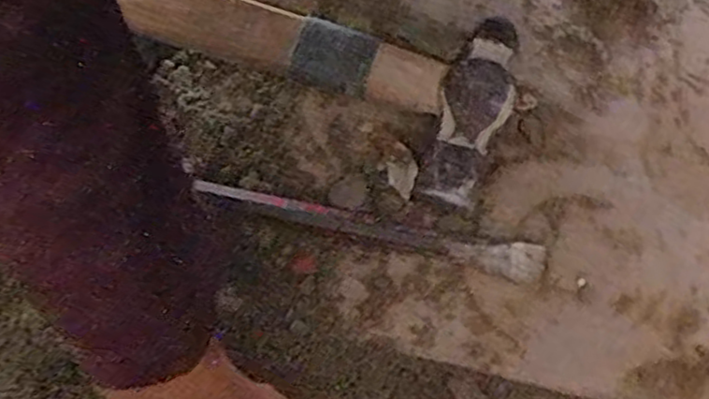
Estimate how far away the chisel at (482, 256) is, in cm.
39.4
